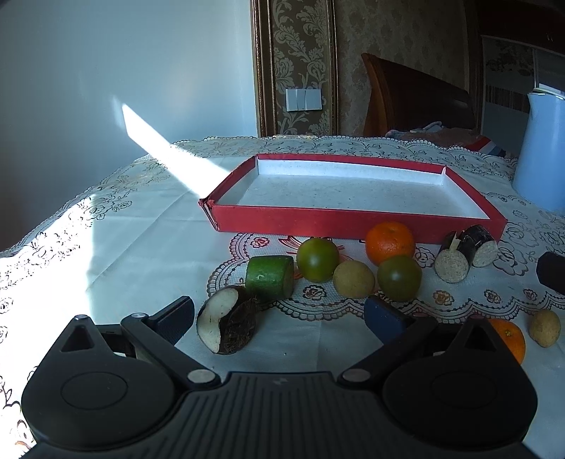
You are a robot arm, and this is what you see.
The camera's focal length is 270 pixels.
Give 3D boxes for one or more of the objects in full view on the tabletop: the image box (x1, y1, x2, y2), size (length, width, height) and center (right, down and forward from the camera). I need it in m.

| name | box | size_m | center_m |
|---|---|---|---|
| brown taro piece | [196, 286, 257, 354] | [0.034, 0.021, 0.037] | [-0.030, 0.056, 0.142] |

